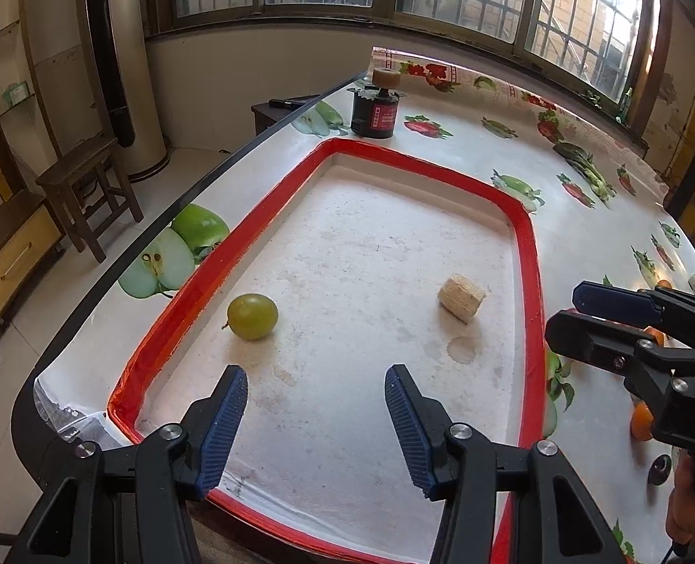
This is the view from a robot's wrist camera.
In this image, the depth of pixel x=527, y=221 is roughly 24.6 centimetres.
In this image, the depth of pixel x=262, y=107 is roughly 112.1 centimetres.
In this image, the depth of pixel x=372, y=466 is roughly 13.4 centimetres.
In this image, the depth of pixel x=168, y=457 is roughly 5.9 centimetres.
